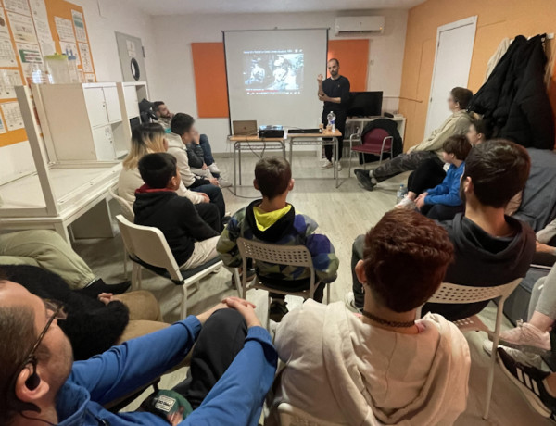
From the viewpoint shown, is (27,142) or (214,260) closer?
(214,260)

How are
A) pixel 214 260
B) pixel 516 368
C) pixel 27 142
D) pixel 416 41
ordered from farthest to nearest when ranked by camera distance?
1. pixel 416 41
2. pixel 27 142
3. pixel 214 260
4. pixel 516 368

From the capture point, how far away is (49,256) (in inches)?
62.7

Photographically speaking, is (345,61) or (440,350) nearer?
(440,350)

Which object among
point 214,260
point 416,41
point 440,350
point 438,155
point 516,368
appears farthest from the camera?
point 416,41

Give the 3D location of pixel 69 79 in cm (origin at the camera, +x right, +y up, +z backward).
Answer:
(-179, 115, -282)

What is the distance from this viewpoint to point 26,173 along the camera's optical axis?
268cm

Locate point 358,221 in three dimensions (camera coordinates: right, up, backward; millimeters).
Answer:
(847, -93, -3488)

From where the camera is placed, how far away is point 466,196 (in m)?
1.36

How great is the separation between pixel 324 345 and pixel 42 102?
2.99 metres

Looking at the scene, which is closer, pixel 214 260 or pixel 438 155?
pixel 214 260

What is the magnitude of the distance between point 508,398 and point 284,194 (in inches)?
56.2

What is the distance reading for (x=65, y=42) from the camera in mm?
3342

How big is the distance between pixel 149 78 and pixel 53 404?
605cm

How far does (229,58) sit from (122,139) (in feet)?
10.6

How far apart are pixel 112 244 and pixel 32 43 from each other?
6.12 feet

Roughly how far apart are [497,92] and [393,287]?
10.6 feet

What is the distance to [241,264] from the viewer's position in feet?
5.79

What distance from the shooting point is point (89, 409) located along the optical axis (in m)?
0.74

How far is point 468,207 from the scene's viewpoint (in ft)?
4.43

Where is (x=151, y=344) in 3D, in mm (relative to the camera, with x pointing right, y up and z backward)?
(-381, -398, -994)

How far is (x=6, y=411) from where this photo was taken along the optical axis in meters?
0.52

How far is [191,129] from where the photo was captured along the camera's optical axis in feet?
11.1
